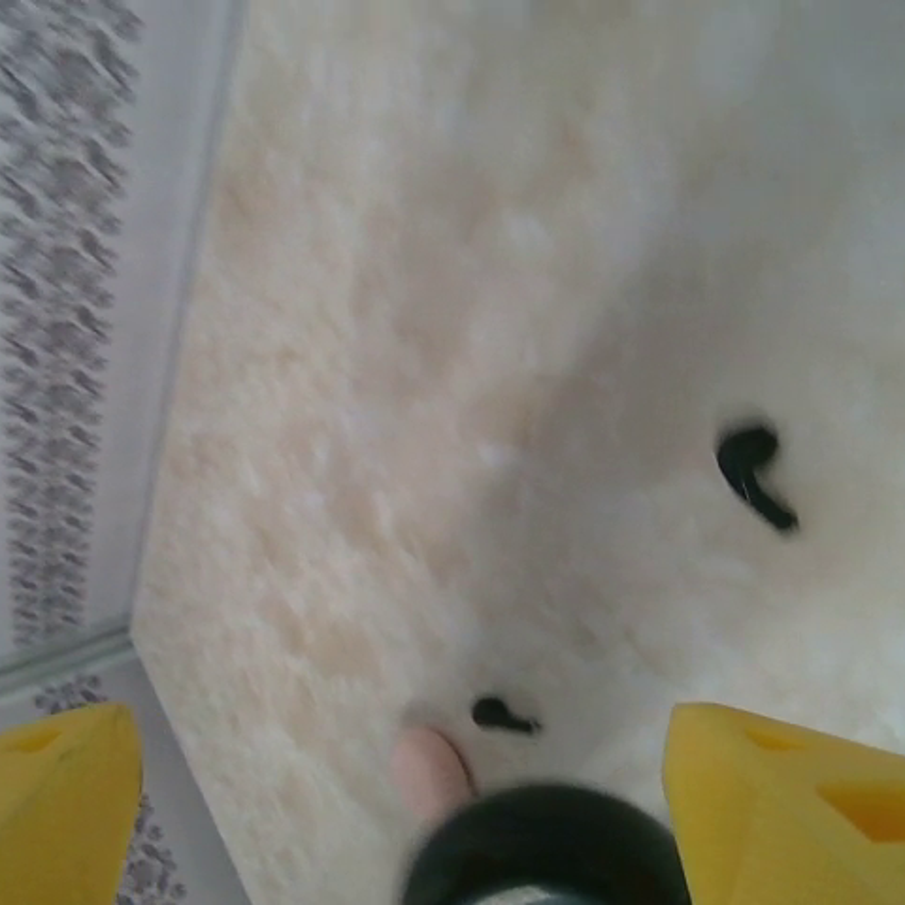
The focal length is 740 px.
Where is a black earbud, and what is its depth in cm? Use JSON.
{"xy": [756, 472], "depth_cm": 20.4}
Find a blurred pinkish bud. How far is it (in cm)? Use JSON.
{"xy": [432, 764], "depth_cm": 34.9}
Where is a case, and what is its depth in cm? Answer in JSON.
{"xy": [549, 849], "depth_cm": 10.3}
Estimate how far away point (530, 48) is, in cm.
23.8
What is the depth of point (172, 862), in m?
0.739
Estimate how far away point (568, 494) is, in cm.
26.7
